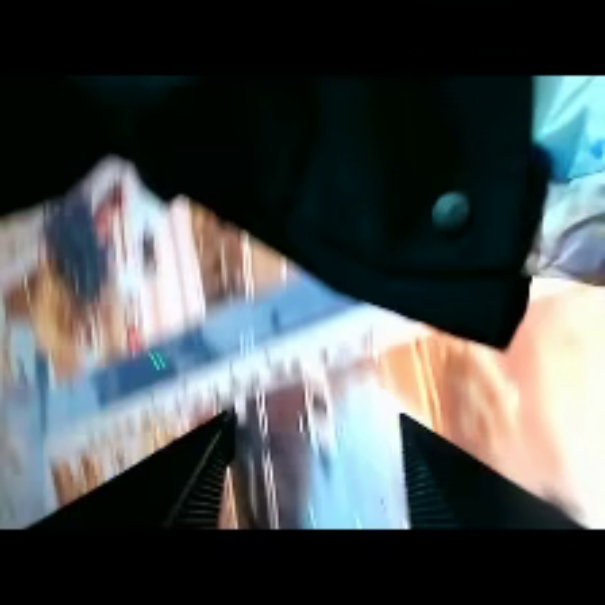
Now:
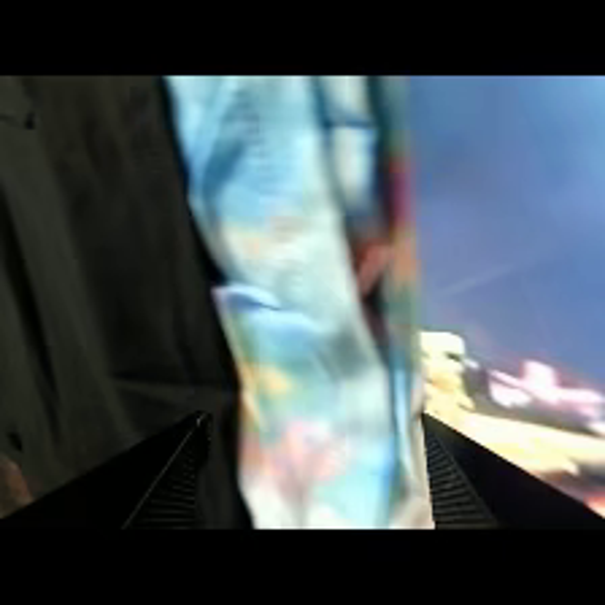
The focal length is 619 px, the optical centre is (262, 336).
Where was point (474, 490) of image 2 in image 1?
on the gripper
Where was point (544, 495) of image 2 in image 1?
on the gripper
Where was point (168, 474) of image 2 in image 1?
on the gripper
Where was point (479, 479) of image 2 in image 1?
on the gripper
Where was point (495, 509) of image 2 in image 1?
on the gripper
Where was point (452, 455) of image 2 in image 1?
on the gripper
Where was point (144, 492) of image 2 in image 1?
on the gripper
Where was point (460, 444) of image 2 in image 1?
on the gripper
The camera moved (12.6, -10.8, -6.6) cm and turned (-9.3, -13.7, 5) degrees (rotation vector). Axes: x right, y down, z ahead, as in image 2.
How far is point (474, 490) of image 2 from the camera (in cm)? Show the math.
Match in image 1: it moves with the camera, so can't triangulate
Estimated depth ≈ 12.8 cm
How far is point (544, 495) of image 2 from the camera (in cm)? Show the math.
Match in image 1: it moves with the camera, so can't triangulate
Estimated depth ≈ 11.6 cm
